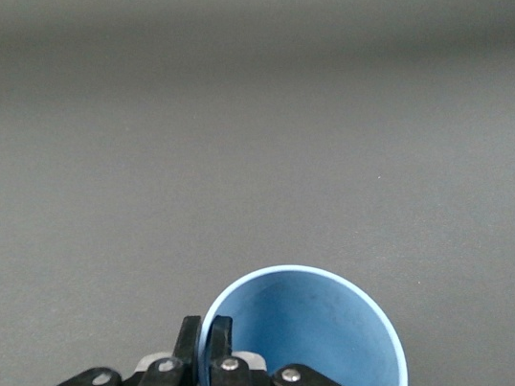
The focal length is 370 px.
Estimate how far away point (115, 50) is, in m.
0.348
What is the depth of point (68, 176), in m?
0.289
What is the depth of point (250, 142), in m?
0.310
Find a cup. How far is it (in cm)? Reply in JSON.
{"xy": [296, 313], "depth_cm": 18.0}
